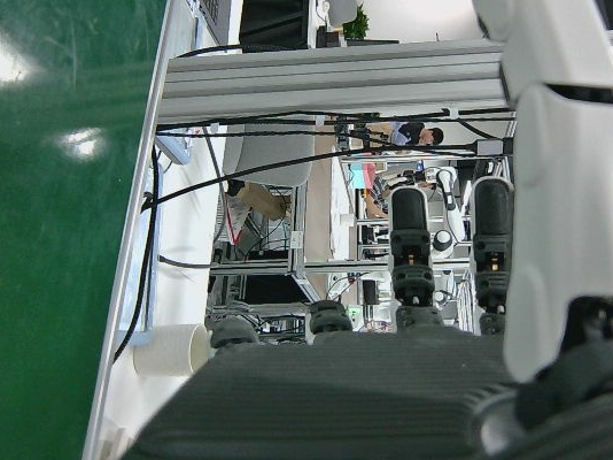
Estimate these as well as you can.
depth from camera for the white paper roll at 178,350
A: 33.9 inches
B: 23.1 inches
A: 33.9 inches
